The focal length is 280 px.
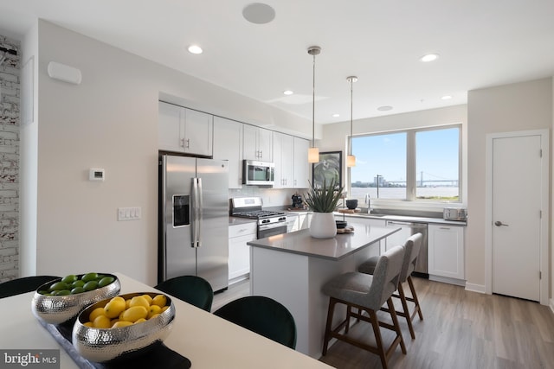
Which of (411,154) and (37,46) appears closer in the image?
(37,46)

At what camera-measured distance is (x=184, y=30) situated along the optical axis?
232 cm

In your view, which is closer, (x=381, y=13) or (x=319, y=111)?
(x=381, y=13)

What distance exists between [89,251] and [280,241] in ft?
5.50

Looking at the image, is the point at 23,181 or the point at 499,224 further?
the point at 499,224

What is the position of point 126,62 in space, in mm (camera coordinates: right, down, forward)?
(-1459, -1186, 2705)

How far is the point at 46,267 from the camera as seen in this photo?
7.29ft

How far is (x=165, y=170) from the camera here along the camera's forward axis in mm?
2963

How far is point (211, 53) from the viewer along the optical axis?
2723 millimetres

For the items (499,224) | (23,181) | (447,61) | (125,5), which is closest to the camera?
(125,5)

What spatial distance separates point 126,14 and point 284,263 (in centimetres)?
226

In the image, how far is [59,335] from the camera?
40.4 inches

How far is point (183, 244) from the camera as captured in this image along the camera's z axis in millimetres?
3145

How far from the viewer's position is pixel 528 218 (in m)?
3.33

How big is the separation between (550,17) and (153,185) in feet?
12.1

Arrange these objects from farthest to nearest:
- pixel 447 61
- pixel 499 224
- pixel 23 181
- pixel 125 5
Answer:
1. pixel 499 224
2. pixel 447 61
3. pixel 23 181
4. pixel 125 5

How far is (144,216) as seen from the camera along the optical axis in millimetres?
2846

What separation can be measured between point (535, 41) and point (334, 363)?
10.6 feet

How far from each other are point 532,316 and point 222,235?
3543mm

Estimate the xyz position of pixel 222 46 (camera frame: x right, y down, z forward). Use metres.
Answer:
(-0.50, -1.29, 2.58)

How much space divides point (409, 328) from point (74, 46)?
12.7 feet

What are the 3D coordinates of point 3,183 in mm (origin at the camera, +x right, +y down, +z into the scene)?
(-2416, -8, 2455)

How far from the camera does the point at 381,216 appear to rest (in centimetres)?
470
